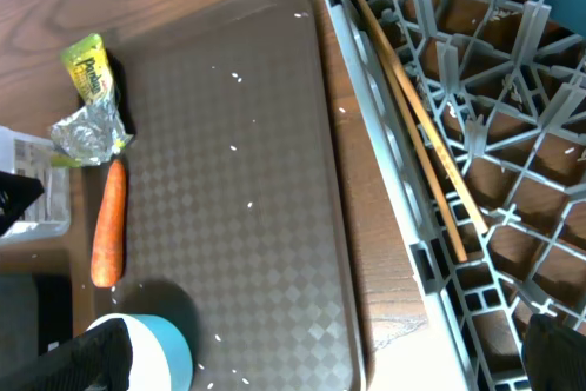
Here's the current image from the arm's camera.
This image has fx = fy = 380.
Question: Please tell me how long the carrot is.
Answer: 13.6 cm

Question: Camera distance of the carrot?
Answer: 40.5 cm

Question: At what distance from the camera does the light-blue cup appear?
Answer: 37.2 cm

